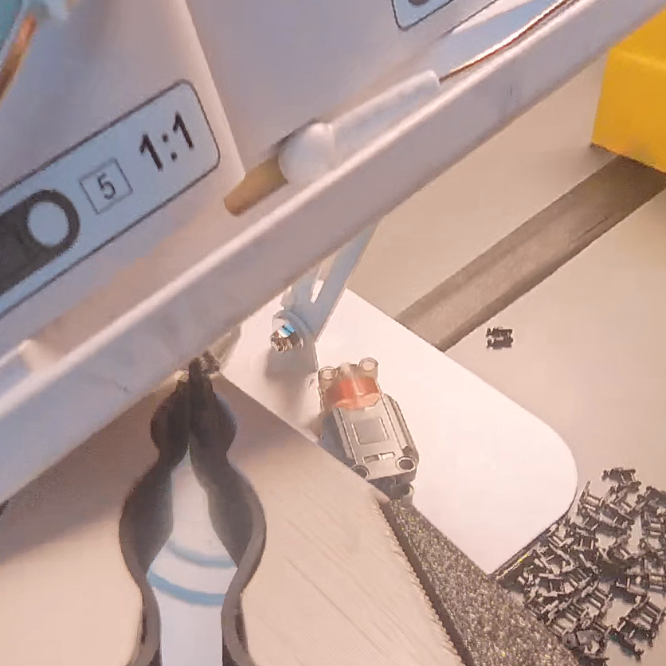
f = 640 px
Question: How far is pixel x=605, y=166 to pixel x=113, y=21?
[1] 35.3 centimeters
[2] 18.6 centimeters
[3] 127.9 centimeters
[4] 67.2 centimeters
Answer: [1] 35.3 centimeters

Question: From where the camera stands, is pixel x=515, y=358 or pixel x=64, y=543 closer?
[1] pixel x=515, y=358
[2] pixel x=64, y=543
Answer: [2] pixel x=64, y=543

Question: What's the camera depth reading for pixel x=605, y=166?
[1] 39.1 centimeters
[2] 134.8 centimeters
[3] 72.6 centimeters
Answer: [1] 39.1 centimeters

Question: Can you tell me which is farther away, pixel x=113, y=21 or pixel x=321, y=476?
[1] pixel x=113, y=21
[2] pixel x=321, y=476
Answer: [2] pixel x=321, y=476

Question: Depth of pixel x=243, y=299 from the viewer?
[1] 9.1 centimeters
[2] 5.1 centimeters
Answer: [1] 9.1 centimeters

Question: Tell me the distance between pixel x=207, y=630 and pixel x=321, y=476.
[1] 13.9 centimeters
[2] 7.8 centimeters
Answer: [1] 13.9 centimeters

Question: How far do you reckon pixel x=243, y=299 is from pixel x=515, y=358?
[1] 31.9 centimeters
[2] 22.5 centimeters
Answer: [2] 22.5 centimeters

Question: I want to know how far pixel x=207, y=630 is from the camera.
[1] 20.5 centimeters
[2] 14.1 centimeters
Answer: [1] 20.5 centimeters

